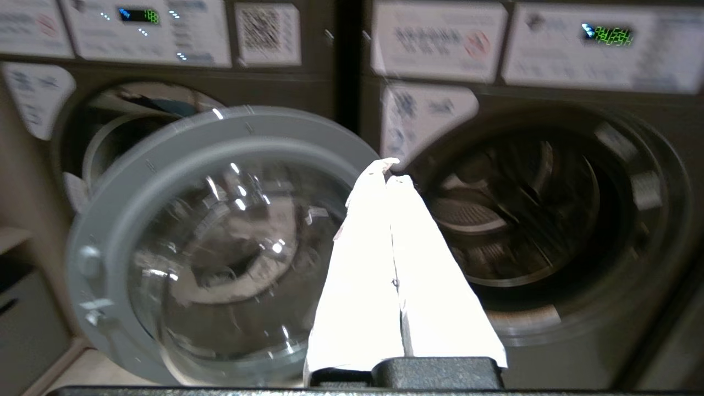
Looking at this photo, what's the depth of the point at [279, 147]?
Options: 775 millimeters | 1261 millimeters | 2050 millimeters | 477 millimeters
477 millimeters
Tell me how far into the scene the point at [440, 26] sits, measured from the camera.
Options: 511 millimeters | 76 millimeters | 144 millimeters | 271 millimeters
511 millimeters
How far do you reckon the point at [279, 147] is from the point at [440, 26]?
Options: 169 millimeters | 287 millimeters | 490 millimeters | 834 millimeters
287 millimeters
Depth estimate for the point at [558, 32], please.
Options: 510 millimeters | 792 millimeters
510 millimeters
Is the point at [653, 235] less than 460 millimeters away from where the picture was taken?
Options: Yes | No
No
